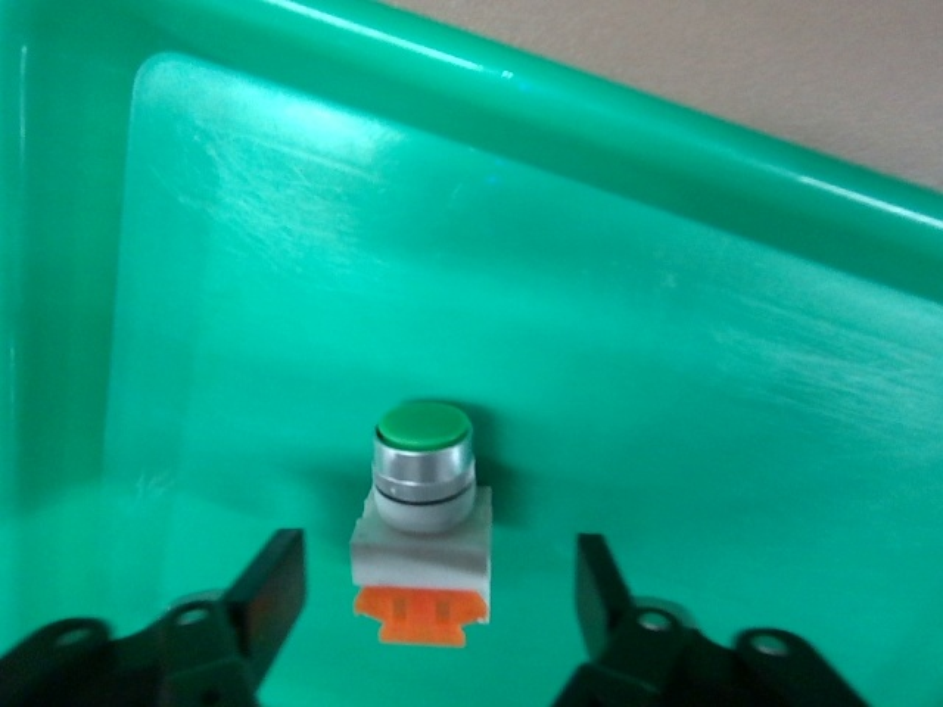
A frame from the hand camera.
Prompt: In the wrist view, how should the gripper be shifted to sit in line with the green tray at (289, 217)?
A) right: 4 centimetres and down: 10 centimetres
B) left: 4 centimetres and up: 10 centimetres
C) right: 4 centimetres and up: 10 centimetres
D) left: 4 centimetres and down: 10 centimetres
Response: B

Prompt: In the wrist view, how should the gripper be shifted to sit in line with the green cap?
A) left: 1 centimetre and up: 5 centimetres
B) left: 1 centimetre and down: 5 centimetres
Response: A

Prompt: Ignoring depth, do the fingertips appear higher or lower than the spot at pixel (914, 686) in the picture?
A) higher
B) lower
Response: A

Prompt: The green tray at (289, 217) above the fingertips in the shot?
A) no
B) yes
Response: B

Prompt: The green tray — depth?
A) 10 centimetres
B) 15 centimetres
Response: B

